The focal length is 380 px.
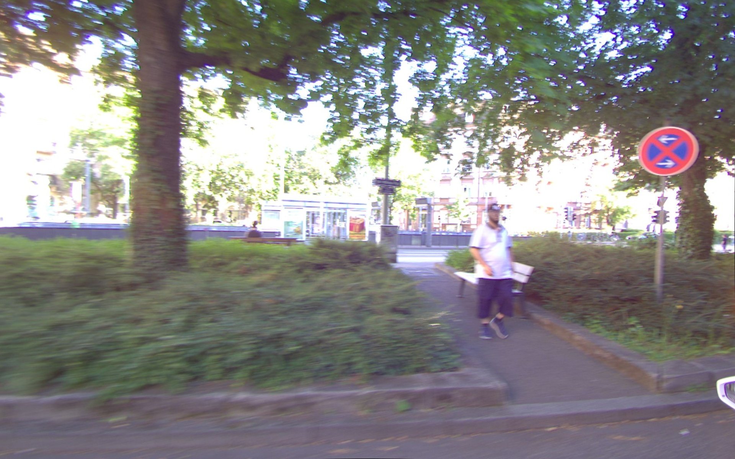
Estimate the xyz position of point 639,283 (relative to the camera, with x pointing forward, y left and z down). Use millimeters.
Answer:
(5064, -3611, 665)

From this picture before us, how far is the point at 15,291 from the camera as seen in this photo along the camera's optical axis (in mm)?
4242

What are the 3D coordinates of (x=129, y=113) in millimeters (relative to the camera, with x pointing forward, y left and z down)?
(5232, 3334, -1582)

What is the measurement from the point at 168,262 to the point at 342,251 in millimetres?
2797

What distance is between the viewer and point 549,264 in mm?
6491

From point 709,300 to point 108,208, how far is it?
184 feet

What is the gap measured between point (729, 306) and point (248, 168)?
3713 centimetres

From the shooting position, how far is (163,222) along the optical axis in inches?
211

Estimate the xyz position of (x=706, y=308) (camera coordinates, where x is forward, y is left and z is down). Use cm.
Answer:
(476, -425, 92)

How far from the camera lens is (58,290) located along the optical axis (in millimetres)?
4514

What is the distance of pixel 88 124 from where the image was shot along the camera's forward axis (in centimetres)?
4457

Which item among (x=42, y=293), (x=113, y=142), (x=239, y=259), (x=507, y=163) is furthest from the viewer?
(x=113, y=142)

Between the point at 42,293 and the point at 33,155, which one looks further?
the point at 33,155

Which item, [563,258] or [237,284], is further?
[563,258]

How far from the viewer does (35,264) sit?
5.21m

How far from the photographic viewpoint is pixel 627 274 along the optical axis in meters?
5.37

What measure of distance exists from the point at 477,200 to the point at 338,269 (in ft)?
167

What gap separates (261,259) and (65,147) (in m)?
48.9

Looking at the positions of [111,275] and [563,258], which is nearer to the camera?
[111,275]

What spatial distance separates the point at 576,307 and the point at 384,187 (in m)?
9.24

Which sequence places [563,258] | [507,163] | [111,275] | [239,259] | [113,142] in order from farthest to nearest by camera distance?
[113,142]
[507,163]
[239,259]
[563,258]
[111,275]

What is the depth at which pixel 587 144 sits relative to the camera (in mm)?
13382

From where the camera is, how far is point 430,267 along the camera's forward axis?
1098 cm
